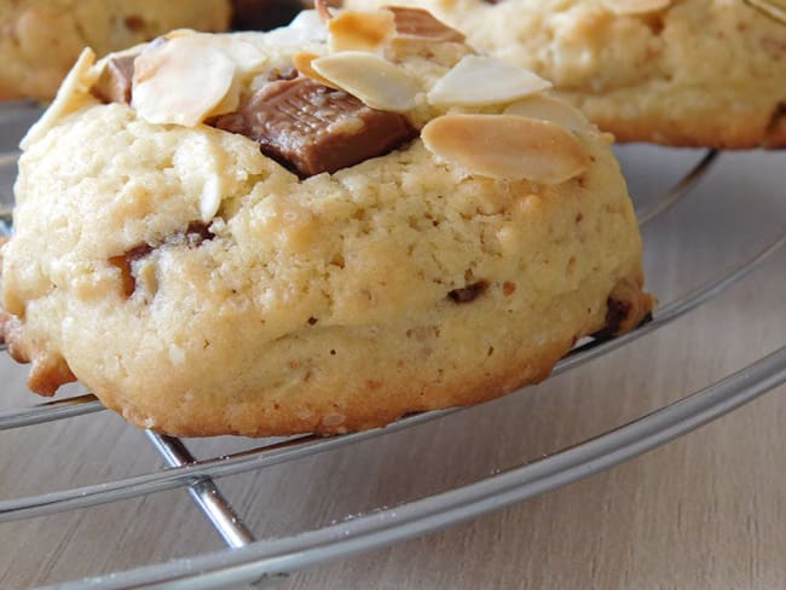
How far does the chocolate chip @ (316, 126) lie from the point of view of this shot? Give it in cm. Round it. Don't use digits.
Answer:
Sixteen centimetres.
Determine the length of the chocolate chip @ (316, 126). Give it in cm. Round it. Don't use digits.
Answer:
Two centimetres.
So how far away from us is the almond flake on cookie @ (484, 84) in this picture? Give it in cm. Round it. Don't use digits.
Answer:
Seventeen centimetres.
